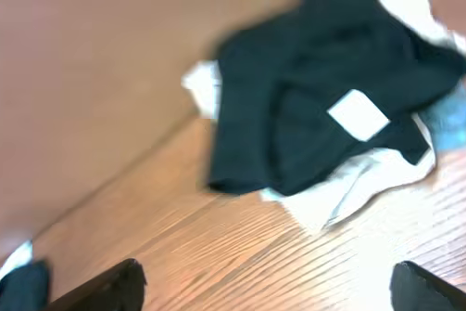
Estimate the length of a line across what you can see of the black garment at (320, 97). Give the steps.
Physical size ≈ 19.5 cm
Endpoints: (220, 97), (440, 97)
Size in pixels = 440 - 220 = 220 px
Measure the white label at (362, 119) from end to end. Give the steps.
Physical size ≈ 4.0 cm
Endpoints: (341, 98), (376, 133)
Size in pixels = √((376 - 341)² + (133 - 98)²) = 49 px
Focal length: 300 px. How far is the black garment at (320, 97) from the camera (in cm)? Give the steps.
Depth = focal length × physical size / size in pixels = 300 × 19.5 / 220 = 26.6 cm
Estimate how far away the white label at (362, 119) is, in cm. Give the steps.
Depth = focal length × physical size / size in pixels = 300 × 4.0 / 49 = 24.5 cm
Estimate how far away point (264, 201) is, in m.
0.438
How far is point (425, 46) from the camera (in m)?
0.257
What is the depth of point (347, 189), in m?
0.316
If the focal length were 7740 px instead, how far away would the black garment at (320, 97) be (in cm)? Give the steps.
Depth = focal length × physical size / size in pixels = 7740 × 19.5 / 220 = 686.0 cm
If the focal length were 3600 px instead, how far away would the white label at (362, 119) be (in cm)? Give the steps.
Depth = focal length × physical size / size in pixels = 3600 × 4.0 / 49 = 293.9 cm
